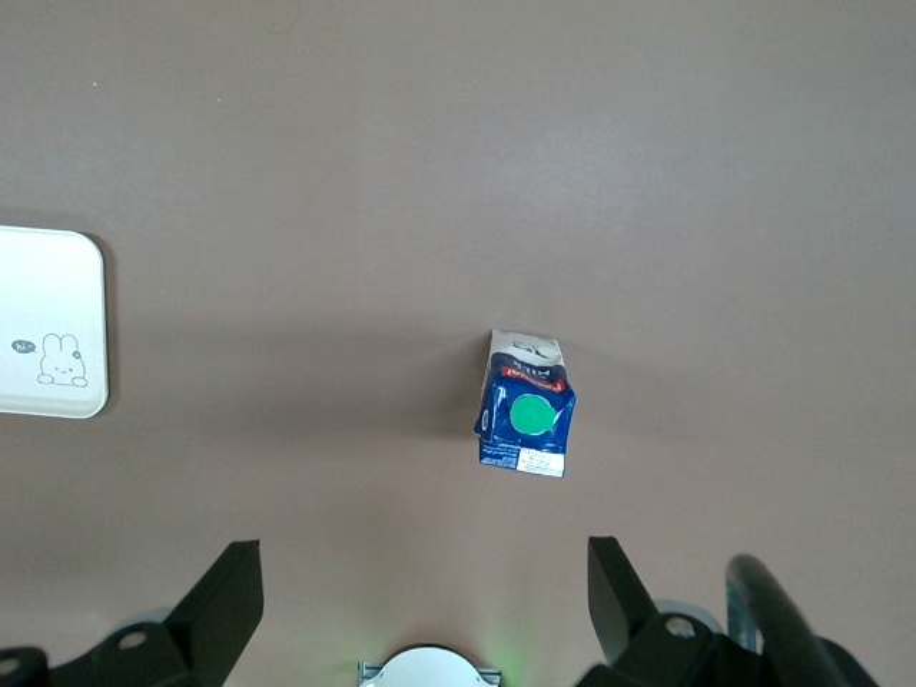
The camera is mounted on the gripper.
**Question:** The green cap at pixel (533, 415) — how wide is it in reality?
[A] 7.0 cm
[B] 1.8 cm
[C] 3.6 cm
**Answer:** [C] 3.6 cm

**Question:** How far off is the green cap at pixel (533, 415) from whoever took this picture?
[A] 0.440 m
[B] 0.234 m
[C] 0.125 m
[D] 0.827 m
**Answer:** [A] 0.440 m

